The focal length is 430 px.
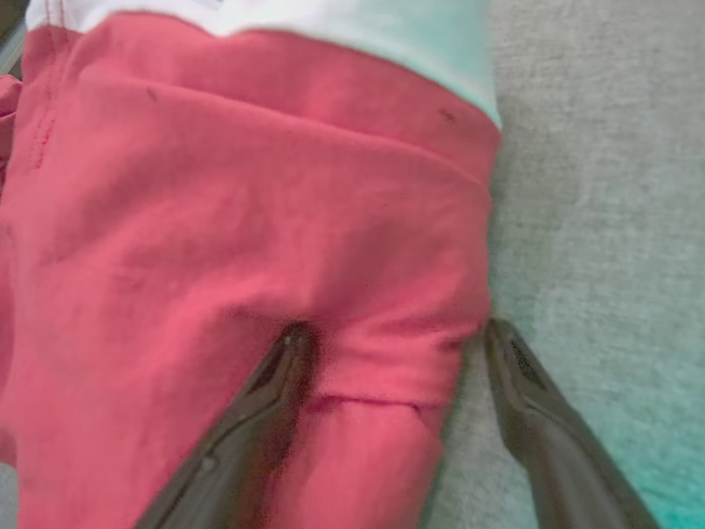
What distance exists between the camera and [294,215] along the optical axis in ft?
0.309

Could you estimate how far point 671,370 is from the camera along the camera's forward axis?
0.074m

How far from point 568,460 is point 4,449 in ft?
0.486

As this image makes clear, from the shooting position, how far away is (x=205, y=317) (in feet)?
0.321

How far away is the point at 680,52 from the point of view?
0.332ft

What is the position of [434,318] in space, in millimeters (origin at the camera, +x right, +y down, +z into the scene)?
(17, 12, 90)

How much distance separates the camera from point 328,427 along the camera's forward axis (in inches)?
3.59

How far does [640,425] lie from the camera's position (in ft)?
0.238

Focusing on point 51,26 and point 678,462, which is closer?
point 678,462

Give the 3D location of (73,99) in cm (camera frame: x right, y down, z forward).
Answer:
(-7.9, -4.7, 13.2)

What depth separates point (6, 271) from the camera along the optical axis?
0.146 m

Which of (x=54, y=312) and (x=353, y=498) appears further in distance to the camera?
(x=54, y=312)

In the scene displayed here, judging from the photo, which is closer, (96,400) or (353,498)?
(353,498)

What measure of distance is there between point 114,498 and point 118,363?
0.031 m

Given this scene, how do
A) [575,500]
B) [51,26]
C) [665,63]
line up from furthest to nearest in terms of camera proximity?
1. [51,26]
2. [665,63]
3. [575,500]

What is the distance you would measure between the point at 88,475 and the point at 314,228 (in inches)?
3.18

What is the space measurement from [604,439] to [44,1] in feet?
0.655

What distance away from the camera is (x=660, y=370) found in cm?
7.4

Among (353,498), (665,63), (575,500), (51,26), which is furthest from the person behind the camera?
(51,26)

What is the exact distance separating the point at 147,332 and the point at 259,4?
76 millimetres

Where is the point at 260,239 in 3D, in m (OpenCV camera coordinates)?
(-0.020, -0.005, 0.097)

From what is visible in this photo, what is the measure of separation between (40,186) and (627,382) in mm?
157

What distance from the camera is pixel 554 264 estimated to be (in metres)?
0.093
